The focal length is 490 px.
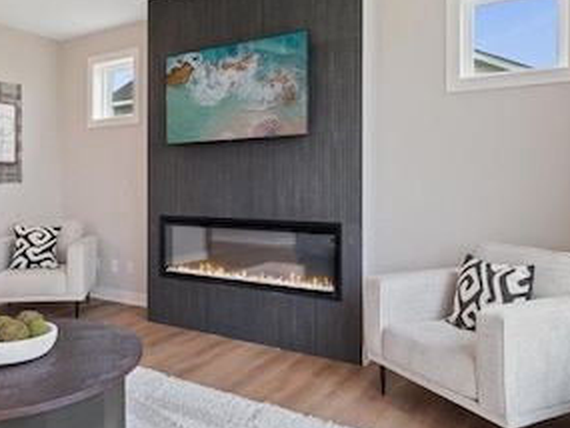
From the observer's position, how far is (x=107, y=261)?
4636mm

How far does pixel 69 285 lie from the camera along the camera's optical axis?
3.76 meters

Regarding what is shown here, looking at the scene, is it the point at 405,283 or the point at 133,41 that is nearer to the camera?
the point at 405,283

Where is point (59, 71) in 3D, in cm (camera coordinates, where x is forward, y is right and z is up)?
(482, -242, 153)

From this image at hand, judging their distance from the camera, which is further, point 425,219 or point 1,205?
point 1,205

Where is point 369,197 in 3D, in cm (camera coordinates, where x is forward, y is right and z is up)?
(322, 51, 12)

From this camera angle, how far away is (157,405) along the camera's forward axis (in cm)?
241

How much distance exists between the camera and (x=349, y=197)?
10.3 ft

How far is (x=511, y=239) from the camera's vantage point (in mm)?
3031

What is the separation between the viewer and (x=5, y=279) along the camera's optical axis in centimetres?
369

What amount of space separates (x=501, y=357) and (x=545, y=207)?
4.14 ft

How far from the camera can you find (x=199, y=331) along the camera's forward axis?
372 centimetres

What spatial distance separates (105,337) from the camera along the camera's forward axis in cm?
201

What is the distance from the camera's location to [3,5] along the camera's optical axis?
12.5ft

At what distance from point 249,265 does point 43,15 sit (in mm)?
2933

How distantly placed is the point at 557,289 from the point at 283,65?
6.64 feet

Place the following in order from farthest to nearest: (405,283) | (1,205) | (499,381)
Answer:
1. (1,205)
2. (405,283)
3. (499,381)

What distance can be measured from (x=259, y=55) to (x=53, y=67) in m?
2.71

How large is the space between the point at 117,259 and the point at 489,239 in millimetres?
3235

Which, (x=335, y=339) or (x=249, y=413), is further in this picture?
(x=335, y=339)

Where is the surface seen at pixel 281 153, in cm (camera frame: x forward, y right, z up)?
(337, -6, 44)

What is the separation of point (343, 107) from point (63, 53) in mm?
3364

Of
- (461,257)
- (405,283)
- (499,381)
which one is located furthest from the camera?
(461,257)
